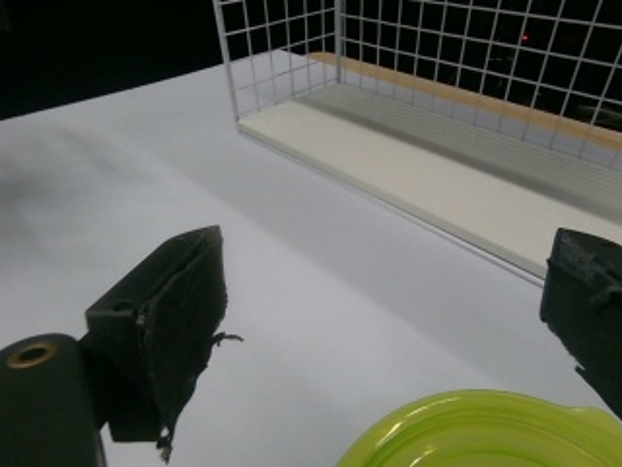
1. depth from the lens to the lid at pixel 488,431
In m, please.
0.132 m from the camera.
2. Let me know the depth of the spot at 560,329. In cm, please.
It's about 8.3 cm away.
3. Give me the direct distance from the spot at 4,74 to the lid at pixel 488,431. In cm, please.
That's roughly 64.6 cm.
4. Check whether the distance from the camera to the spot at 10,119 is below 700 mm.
yes
